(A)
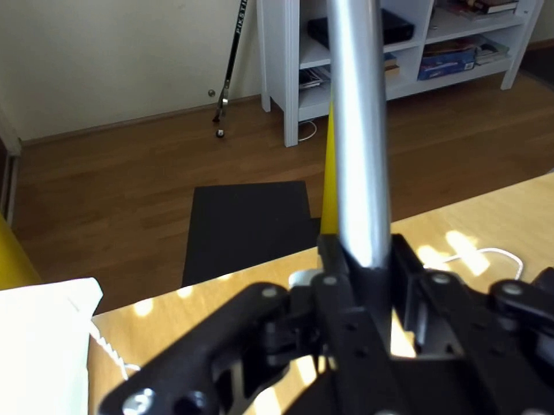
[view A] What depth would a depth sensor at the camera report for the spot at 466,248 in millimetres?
302 millimeters

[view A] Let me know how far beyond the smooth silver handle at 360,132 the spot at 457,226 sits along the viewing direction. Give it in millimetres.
173 millimeters

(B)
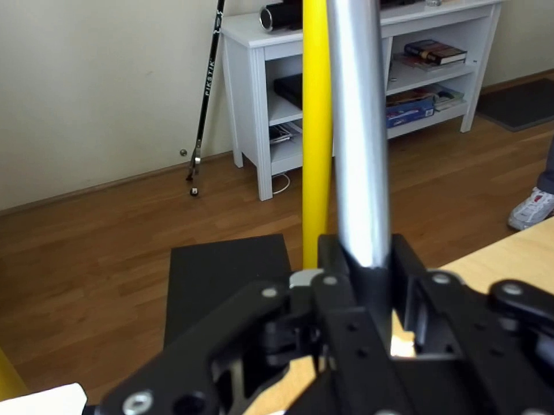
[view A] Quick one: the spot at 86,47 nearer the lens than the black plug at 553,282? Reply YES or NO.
NO

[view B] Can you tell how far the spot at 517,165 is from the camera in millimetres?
1845 millimeters

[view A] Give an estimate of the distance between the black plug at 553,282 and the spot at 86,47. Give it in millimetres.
1738 millimeters

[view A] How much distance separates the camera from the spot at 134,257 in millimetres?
1328 millimeters

